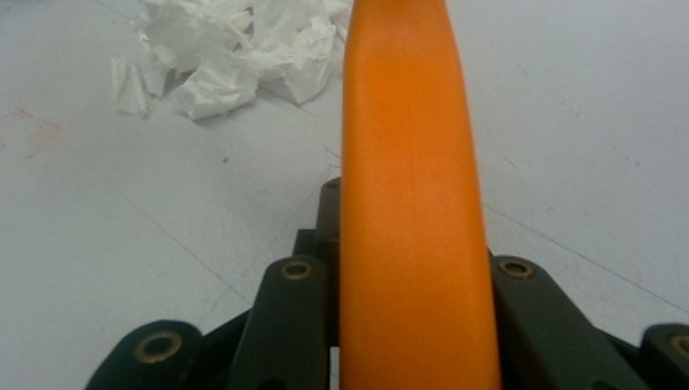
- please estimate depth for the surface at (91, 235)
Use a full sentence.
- Seen from the camera, the surface at (91, 235) lies at a depth of 0.187 m.
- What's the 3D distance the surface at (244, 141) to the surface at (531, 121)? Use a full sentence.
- The distance of the surface at (244, 141) from the surface at (531, 121) is about 0.145 m.
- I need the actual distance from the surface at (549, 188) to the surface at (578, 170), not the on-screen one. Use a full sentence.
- A straight line from the surface at (549, 188) to the surface at (578, 170) would be 0.017 m long.
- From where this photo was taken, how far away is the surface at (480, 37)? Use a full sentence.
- The distance between the lens and the surface at (480, 37) is 0.225 m.
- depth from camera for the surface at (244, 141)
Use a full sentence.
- The estimated depth of the surface at (244, 141) from the camera is 0.205 m.
